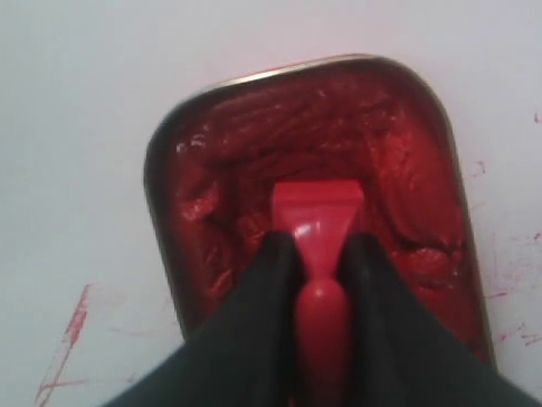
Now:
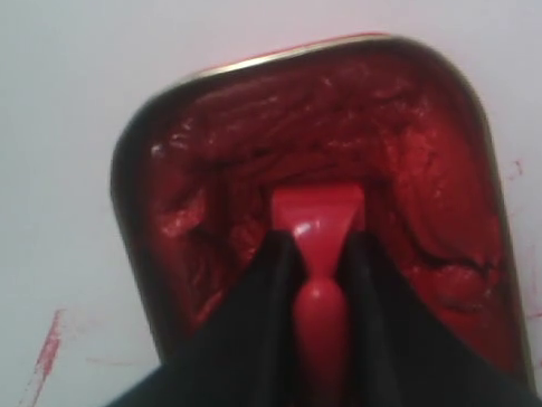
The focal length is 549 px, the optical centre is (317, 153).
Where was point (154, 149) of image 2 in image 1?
[179, 147]
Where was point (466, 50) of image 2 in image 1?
[437, 69]
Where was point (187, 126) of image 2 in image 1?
[206, 128]
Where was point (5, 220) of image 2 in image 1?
[45, 206]
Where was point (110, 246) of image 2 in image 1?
[134, 229]
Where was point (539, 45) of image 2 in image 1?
[496, 65]
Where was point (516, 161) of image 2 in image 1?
[479, 162]
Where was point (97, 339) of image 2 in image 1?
[120, 311]
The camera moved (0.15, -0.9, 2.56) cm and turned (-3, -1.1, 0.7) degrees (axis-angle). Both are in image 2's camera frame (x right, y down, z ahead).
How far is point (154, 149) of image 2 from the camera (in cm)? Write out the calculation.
Match in image 1: (179, 147)
Lens distortion: small
Without the rotation = (179, 147) rotated by (3, 1.1, -0.7) degrees = (190, 120)
Disparity in x = 190 − 154 = 36 px
Pixels from centre = 190 − 317 = -127 px
Depth = (focal length × move right − pixels from centre × move ahead) / disparity = (549 × 0.15 − (-127) × 2.56) / 36 = (82.35 − (-325.12)) / 36 = 407.47 / 36 = 11.3 cm
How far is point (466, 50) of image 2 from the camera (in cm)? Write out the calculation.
Match in image 1: (437, 69)
Lens distortion: small
Without the rotation = (437, 69) rotated by (3, 1.1, -0.7) degrees = (448, 37)
Disparity in x = 448 − 466 = -18 px
Pixels from centre = 448 − 317 = 131 px
Depth = (focal length × move right − pixels from centre × move ahead) / disparity = (549 × 0.15 − 131 × 2.56) / (-18) = (82.35 − 335.36) / (-18) = -253.01 / (-18) = 14.1 cm
